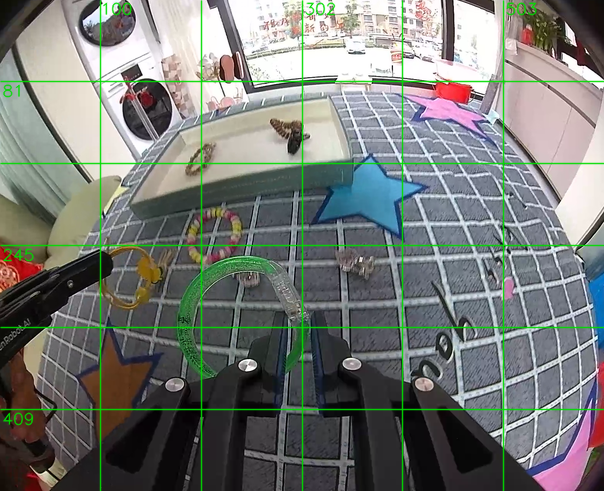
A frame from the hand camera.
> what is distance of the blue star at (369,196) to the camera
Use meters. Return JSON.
{"result_m": 0.236}
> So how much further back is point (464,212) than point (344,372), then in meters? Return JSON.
{"result_m": 0.134}
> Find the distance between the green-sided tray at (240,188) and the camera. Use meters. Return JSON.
{"result_m": 0.247}
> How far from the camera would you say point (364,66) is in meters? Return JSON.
{"result_m": 1.523}
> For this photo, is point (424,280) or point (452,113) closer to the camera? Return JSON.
{"result": "point (424,280)"}
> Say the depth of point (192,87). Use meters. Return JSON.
{"result_m": 1.483}
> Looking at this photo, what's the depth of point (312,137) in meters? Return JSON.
{"result_m": 0.318}
